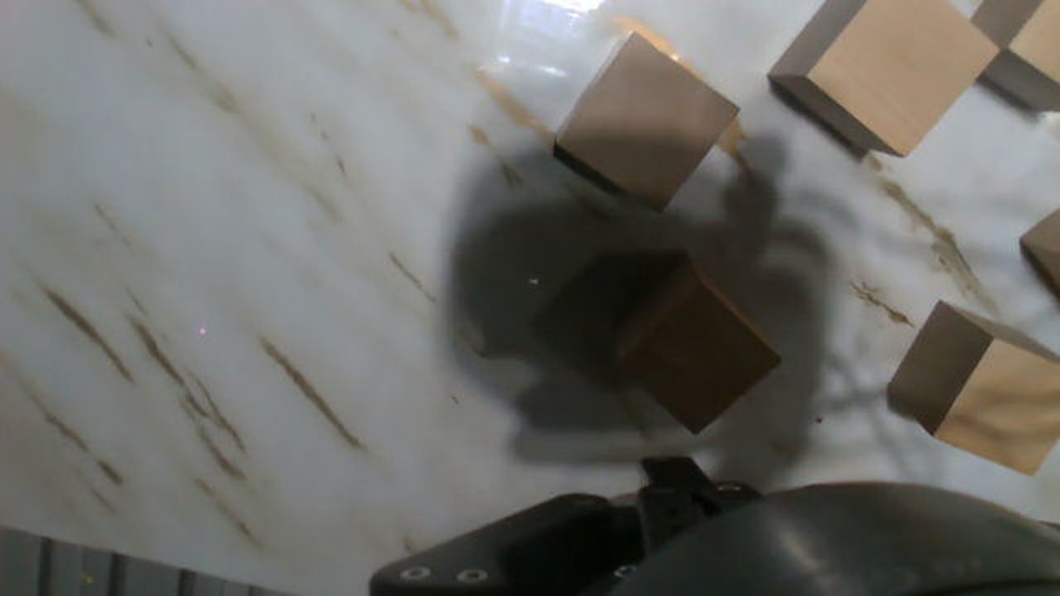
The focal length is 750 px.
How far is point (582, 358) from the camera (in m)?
0.43
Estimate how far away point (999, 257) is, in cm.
41.0
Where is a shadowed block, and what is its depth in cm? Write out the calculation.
Position in the image: (698, 356)
Edge pixels: (644, 300), (736, 397)
Apparent span = √((736 - 644)² + (397 - 300)²) = 134 px
Actual span ≈ 6.8 cm
Depth = focal length · actual span / apparent span = 750 · 6.8 / 134 = 38.1 cm
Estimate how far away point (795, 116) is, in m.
0.39
